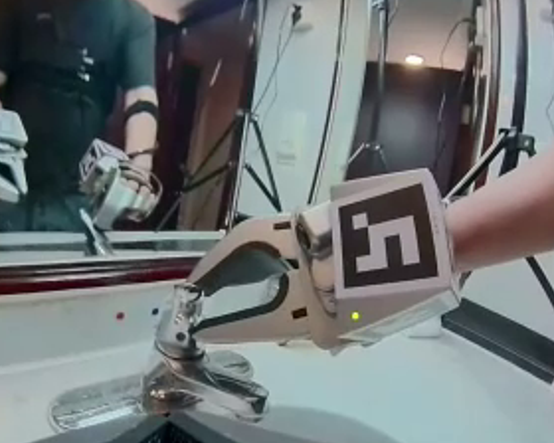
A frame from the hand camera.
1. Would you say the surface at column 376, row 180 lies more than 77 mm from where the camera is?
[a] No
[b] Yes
b
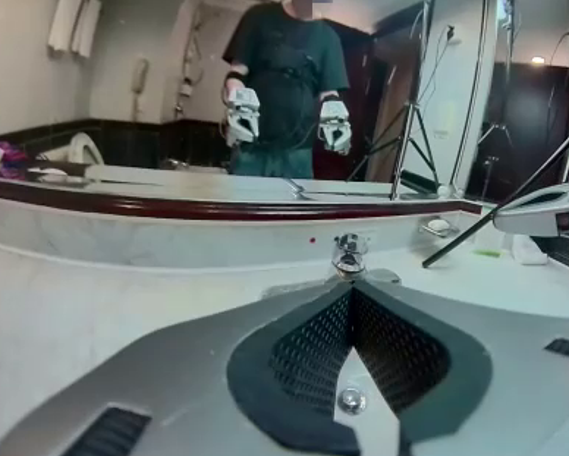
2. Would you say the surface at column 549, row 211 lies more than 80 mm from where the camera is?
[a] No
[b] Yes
b
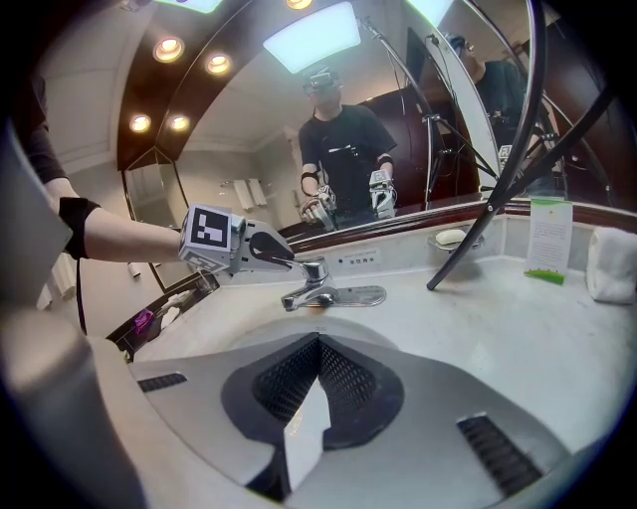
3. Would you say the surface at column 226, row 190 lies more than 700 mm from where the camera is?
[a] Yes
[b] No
a
